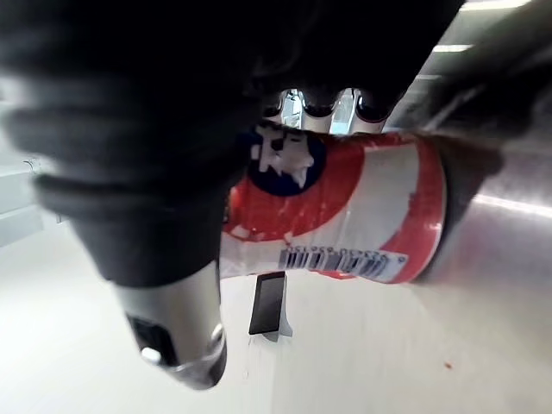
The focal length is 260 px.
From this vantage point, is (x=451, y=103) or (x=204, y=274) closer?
(x=204, y=274)

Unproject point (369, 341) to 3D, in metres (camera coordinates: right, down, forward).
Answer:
(0.070, 0.087, 0.183)

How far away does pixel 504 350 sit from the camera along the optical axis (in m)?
0.083

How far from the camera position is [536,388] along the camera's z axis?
0.233 feet

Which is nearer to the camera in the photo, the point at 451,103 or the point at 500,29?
the point at 500,29

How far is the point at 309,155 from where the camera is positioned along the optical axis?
0.106 metres

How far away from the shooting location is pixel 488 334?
0.091 metres

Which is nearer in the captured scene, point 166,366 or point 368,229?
point 166,366

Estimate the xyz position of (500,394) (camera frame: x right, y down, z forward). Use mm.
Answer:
(75, 57, 82)

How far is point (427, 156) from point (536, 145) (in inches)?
1.26

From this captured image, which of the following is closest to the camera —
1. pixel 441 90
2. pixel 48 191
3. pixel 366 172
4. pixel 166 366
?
pixel 48 191

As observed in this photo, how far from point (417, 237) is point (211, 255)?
0.280ft

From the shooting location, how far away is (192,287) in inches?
2.77

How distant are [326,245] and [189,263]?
0.063m

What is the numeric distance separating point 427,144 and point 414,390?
0.384ft

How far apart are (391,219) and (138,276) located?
0.300 feet

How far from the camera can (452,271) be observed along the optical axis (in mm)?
113

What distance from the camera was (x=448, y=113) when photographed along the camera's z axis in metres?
0.130

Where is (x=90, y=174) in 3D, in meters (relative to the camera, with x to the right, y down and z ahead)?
(-0.035, -0.008, 0.051)

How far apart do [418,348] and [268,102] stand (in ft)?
0.448

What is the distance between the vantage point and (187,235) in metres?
0.062

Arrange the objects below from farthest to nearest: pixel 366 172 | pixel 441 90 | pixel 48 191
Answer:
pixel 441 90, pixel 366 172, pixel 48 191

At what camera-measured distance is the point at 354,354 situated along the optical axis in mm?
205
